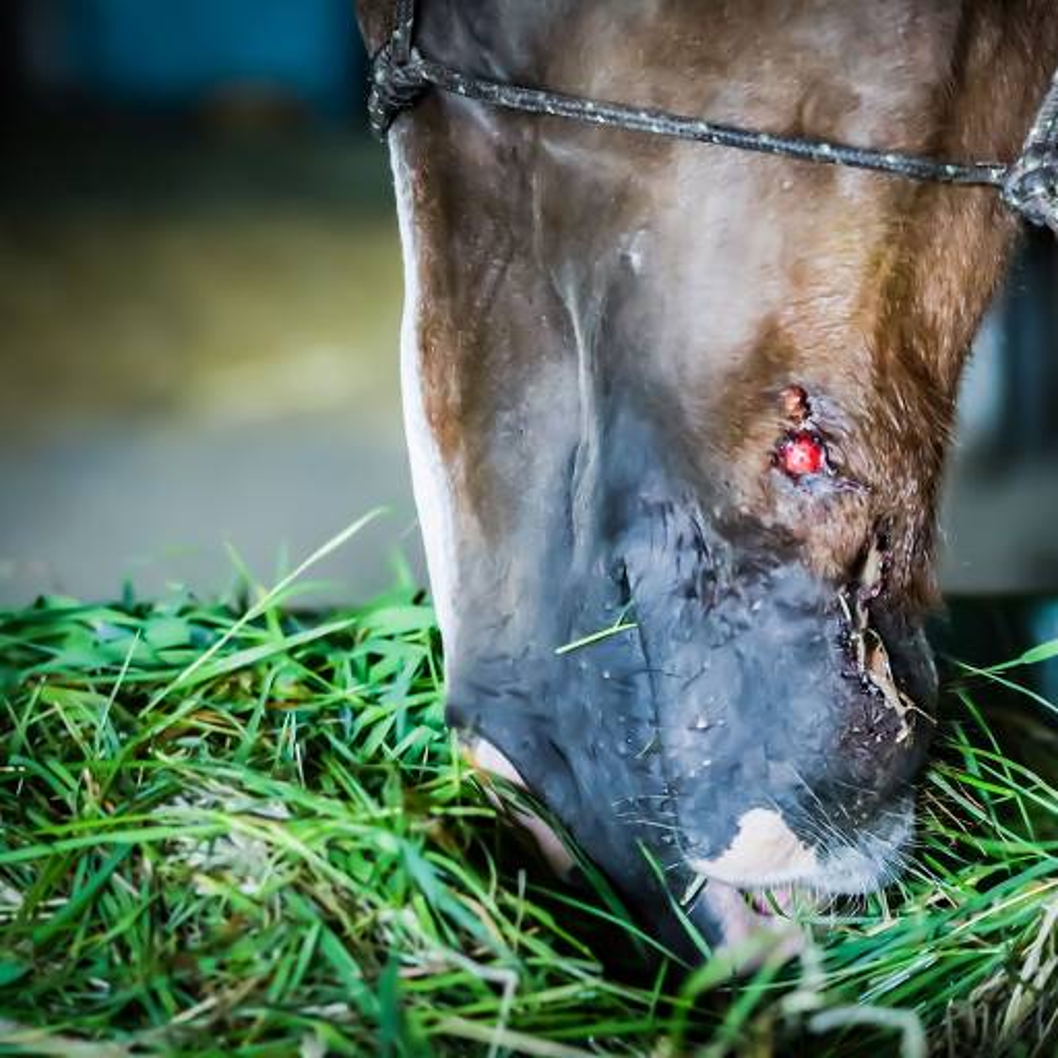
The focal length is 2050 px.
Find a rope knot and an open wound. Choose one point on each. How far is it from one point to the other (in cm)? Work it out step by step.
Rope knot: at (393, 87), depth ≈ 72.6 cm
Open wound: at (804, 445), depth ≈ 66.5 cm
Difference across the image ≈ 19.4 cm
Depth difference = 72.6 − 66.5 = 6.1 cm
Straight-line distance = √(difference across the image² + depth difference²) = √(19.4² + 6.1²) = 20.3 cm
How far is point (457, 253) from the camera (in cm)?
73.2
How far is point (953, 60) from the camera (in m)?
0.69
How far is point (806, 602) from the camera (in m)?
0.66
